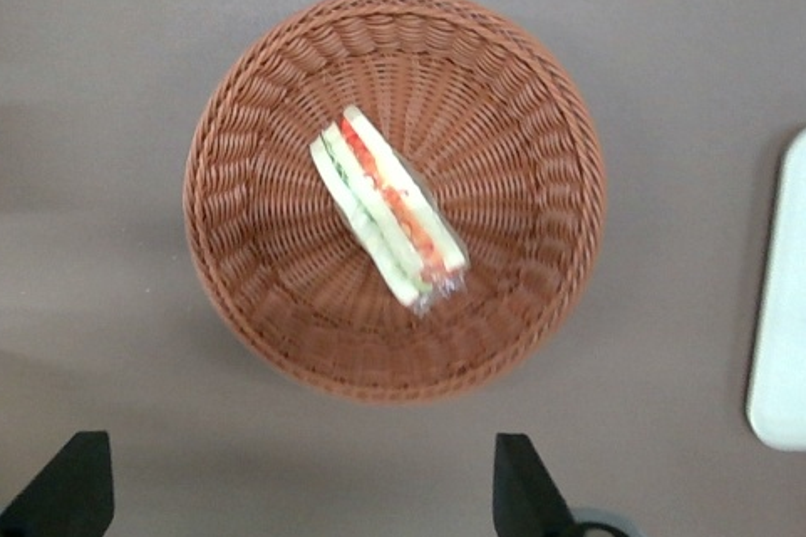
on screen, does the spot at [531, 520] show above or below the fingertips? below
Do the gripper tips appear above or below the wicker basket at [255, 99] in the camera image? below
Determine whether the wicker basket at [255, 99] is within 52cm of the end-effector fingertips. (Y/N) Y
